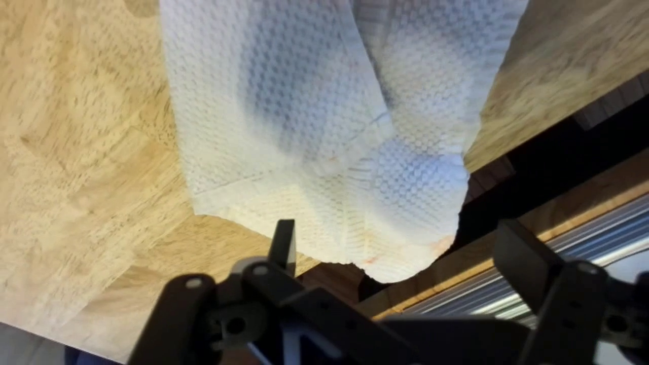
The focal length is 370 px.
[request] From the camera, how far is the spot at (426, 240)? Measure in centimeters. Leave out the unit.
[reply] 23.7
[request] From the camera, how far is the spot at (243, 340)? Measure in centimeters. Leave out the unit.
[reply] 11.6
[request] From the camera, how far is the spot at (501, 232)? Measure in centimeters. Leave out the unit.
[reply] 15.4
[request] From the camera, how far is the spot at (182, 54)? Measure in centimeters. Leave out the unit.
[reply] 16.2
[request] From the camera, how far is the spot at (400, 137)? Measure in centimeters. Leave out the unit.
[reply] 21.2
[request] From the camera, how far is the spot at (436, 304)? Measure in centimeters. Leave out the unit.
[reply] 39.2
